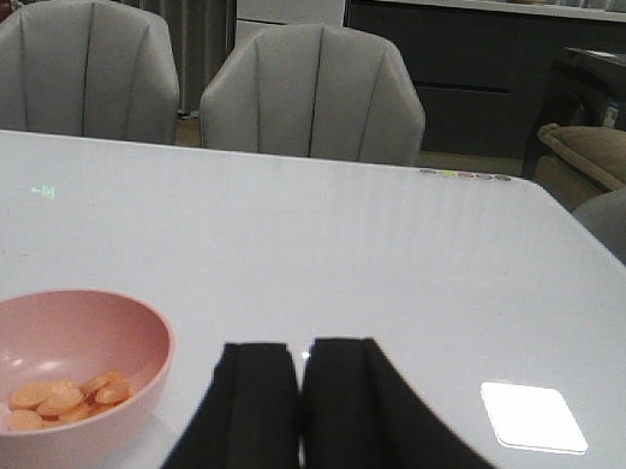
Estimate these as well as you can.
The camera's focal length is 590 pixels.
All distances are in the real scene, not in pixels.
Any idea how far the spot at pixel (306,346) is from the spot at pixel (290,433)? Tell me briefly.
It comes to 0.370 metres.

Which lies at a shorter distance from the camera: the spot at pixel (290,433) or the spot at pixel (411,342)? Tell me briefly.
It's the spot at pixel (290,433).

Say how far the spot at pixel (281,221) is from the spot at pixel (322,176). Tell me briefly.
The distance is about 0.179 metres.

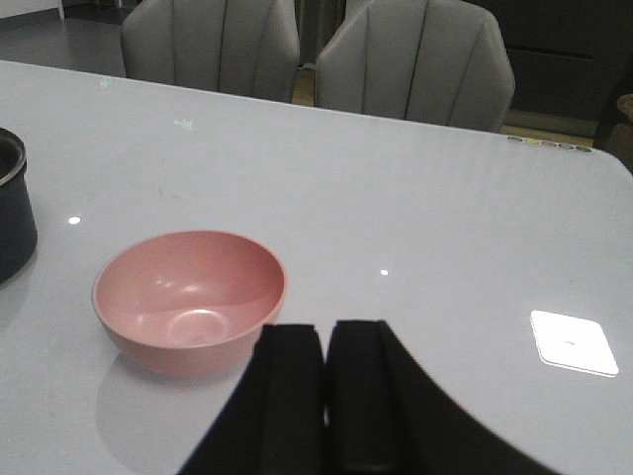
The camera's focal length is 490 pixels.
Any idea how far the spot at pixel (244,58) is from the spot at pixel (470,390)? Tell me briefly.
It comes to 1.106 metres.

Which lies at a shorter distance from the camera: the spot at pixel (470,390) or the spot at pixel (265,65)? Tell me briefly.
It's the spot at pixel (470,390).

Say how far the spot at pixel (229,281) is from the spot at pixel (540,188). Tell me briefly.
The distance is about 0.476 metres.

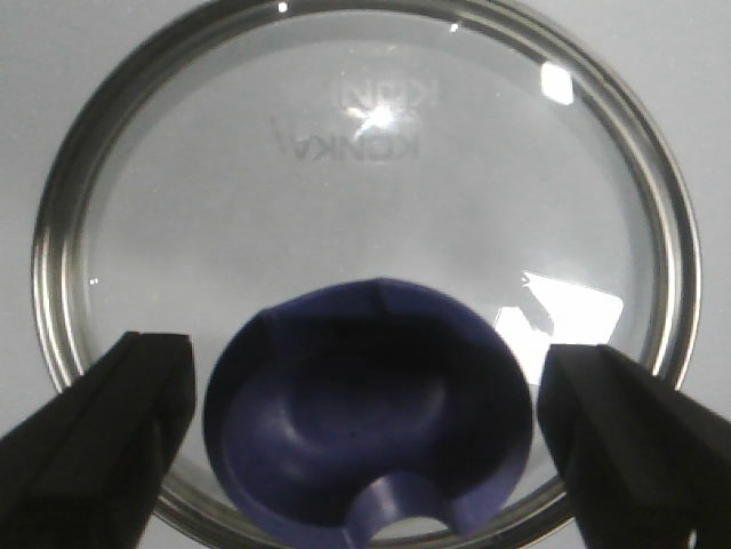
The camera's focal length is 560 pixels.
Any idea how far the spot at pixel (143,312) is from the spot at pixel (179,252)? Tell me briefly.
It comes to 0.022 metres.

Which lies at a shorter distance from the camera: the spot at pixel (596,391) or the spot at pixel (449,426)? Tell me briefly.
It's the spot at pixel (596,391).

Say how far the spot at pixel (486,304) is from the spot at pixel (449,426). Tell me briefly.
The distance is about 0.053 metres.

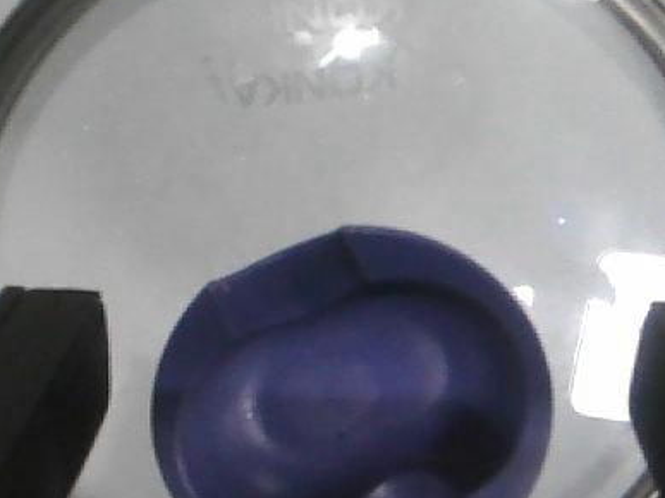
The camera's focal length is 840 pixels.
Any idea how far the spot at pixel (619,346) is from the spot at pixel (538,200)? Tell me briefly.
It comes to 0.038 metres.

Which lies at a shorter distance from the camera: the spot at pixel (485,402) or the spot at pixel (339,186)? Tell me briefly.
It's the spot at pixel (485,402).

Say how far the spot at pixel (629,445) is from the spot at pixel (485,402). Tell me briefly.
The distance is about 0.074 metres.

